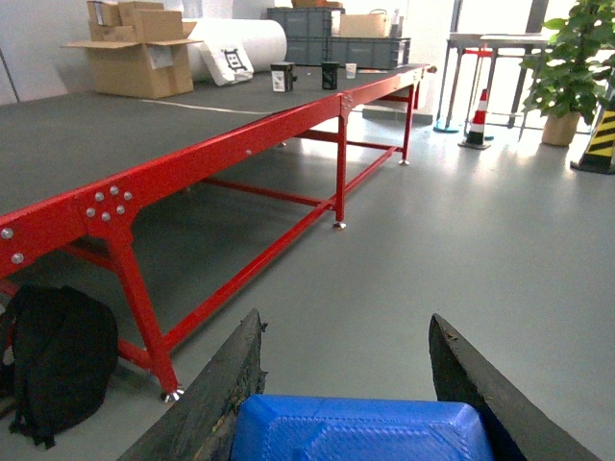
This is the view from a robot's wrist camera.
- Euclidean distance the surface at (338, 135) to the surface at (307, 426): 2.03 m.
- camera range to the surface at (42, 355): 1.05 m.
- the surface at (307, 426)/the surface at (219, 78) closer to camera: The surface at (307, 426).
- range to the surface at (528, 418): 0.07 m.
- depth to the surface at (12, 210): 0.75 m.
